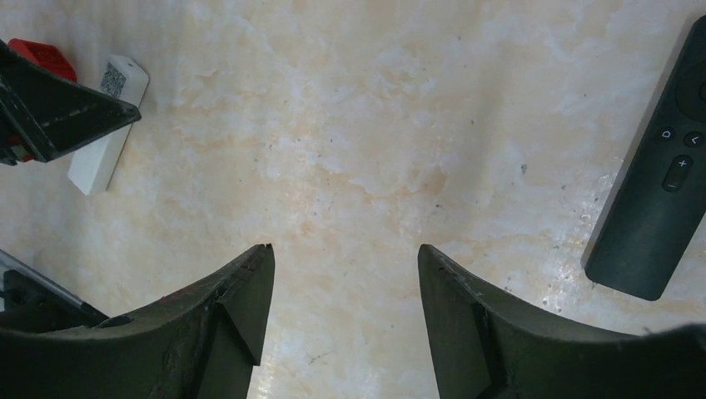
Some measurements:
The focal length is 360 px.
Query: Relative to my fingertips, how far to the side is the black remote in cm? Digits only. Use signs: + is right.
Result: +17.1
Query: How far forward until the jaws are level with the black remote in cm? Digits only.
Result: 4.0
